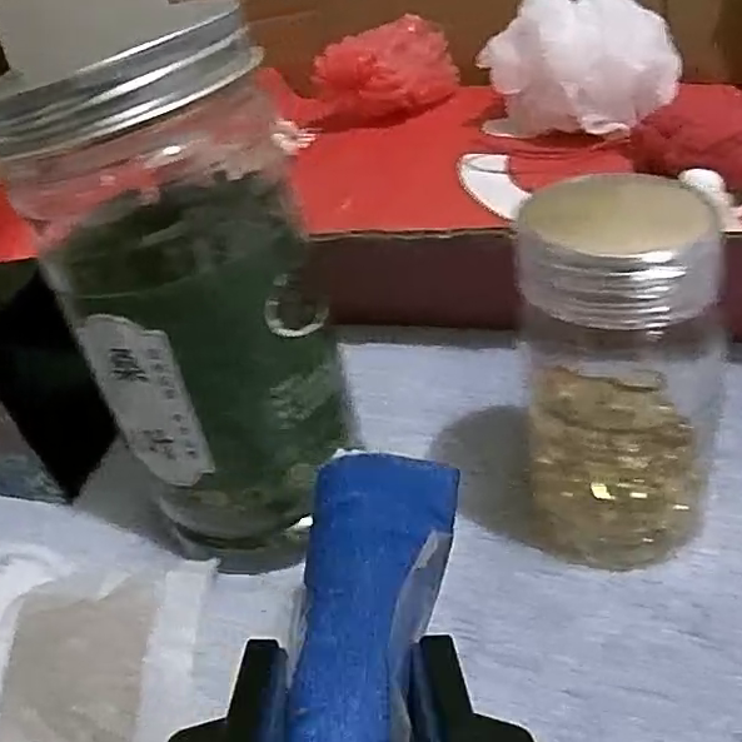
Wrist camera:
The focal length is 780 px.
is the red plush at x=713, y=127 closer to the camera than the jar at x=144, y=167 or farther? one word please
farther
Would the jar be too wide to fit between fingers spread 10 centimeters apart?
No.
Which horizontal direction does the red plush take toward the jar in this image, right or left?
left
